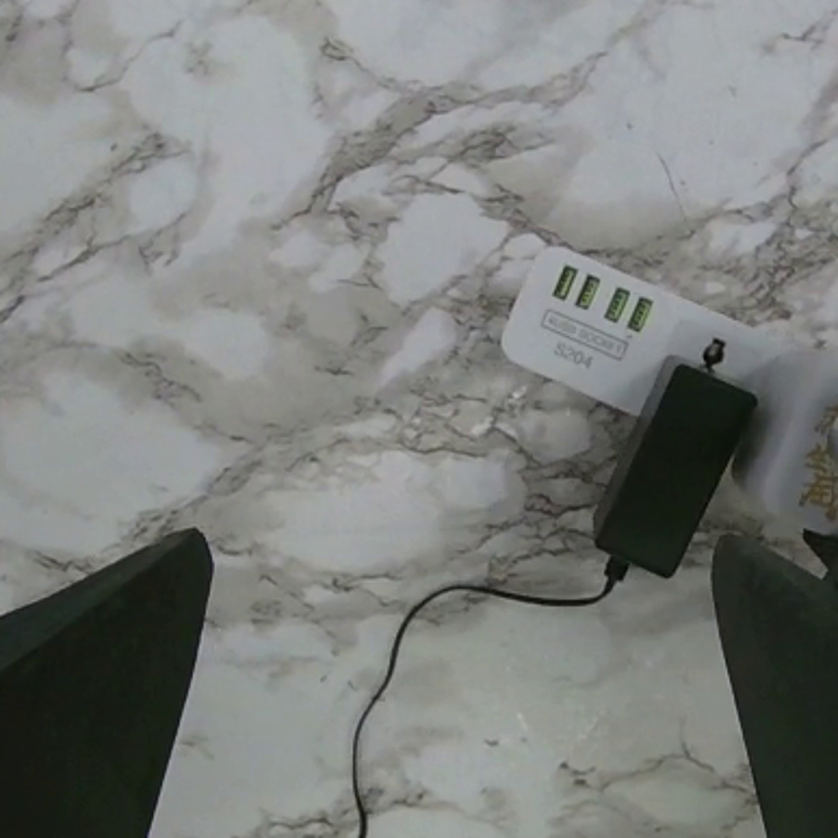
- If this image were spun half a turn, would the gripper appear left of the strip at pixel (600, 315)?
= no
- A horizontal line sweeps up the photo from the bottom edge. Which of the adapter at pixel (676, 466) or the strip at pixel (600, 315) does it touch first?
= the adapter
- Which way should the camera pan to push the strip at pixel (600, 315) further from the centre of the view, right or left?
= left
- Left or right: which direction should I push the adapter at pixel (676, 466) to widen its gap from the photo's centre line?
= right
- If the gripper moved sideways into the adapter at pixel (676, 466), which side of the gripper, left or right, would trail behind the contact, as the camera sees it?
= left
